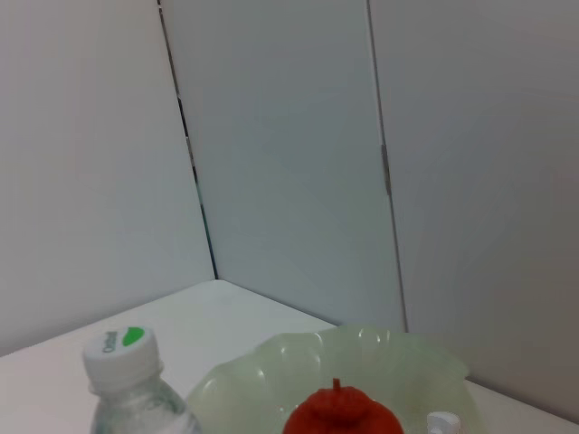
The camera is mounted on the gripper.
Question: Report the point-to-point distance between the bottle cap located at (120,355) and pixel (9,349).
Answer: 59.6 cm

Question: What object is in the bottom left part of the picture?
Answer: A clear bottle

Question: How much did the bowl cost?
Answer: Can't tell from the photo

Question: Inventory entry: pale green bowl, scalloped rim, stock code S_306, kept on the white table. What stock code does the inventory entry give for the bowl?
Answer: The bowl's stock code is S_306.

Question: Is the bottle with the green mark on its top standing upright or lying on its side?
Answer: It is standing upright.

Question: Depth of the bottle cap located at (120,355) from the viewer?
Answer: 23.6 cm

